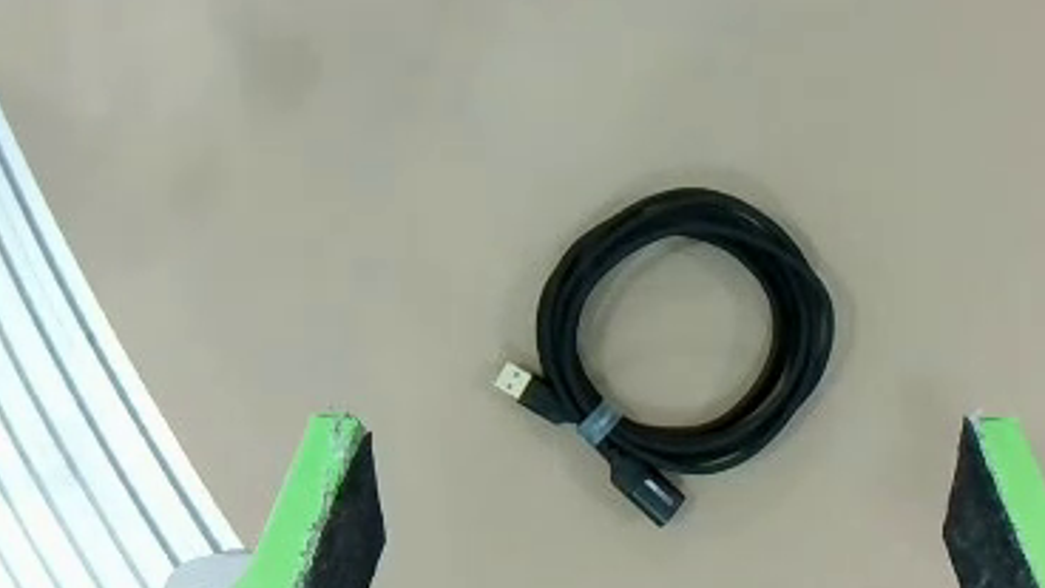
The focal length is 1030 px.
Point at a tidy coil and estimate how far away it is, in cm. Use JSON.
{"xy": [680, 359], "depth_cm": 44.8}
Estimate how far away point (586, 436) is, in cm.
42.1
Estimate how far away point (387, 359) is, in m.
0.45
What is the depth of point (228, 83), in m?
0.47
